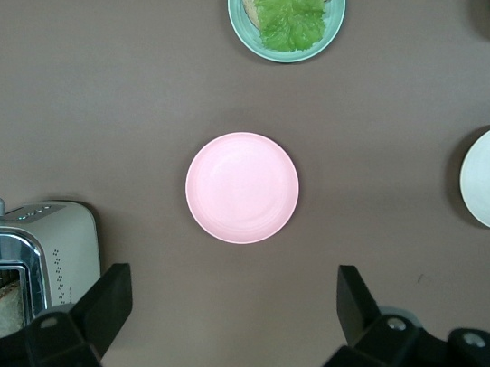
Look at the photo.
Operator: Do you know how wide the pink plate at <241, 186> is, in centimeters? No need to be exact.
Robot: 20 centimeters
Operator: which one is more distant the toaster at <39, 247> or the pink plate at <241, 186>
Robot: the pink plate
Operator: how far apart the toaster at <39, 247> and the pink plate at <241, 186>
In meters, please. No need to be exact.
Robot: 0.33 meters
